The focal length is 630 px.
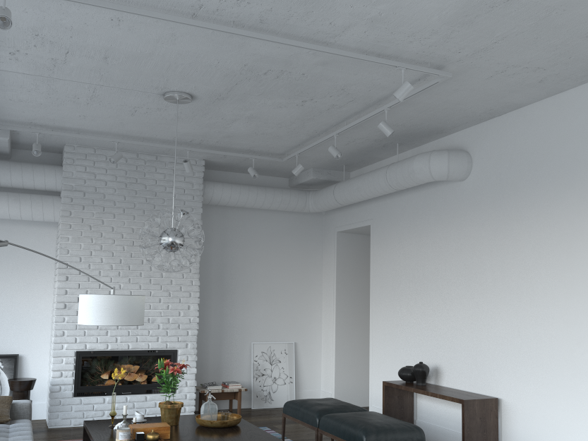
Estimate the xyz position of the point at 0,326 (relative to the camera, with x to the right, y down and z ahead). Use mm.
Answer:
(-3442, 1243, 7376)

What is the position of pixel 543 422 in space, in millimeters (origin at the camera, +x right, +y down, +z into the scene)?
(2067, 1675, 5115)

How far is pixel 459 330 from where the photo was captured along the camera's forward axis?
20.3ft

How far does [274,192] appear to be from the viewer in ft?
27.7

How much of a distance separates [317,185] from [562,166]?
414 centimetres

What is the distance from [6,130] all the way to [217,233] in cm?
295

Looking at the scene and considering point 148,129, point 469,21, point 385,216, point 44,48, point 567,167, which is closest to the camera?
point 469,21

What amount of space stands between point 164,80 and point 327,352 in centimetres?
499

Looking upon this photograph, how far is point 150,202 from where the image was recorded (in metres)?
7.65

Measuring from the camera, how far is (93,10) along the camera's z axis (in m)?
3.95

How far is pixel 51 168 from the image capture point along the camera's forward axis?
24.2 ft

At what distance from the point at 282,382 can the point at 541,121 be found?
16.5 feet

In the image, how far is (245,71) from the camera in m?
4.92

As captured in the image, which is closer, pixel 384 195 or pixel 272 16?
pixel 272 16

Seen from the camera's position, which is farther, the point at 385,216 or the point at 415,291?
the point at 385,216

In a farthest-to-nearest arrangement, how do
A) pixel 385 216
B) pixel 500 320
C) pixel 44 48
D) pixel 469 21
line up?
pixel 385 216, pixel 500 320, pixel 44 48, pixel 469 21

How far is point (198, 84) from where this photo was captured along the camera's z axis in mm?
5239

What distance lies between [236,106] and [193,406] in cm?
382

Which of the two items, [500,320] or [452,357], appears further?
[452,357]

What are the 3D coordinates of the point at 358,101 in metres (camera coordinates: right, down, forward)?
(0.57, -1.05, 5.59)

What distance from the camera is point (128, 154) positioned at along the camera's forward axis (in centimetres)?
761

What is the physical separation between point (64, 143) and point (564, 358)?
18.9 ft

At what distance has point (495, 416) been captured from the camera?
552cm
